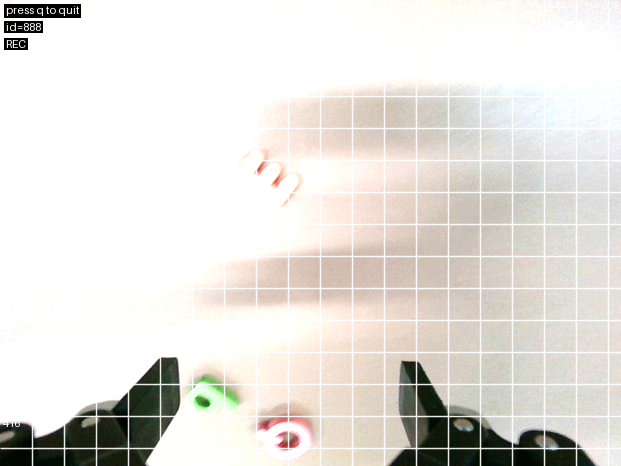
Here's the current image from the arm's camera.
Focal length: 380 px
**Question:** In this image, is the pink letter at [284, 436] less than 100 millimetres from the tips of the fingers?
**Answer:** Nope.

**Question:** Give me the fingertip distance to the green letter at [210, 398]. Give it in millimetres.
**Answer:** 126 millimetres.

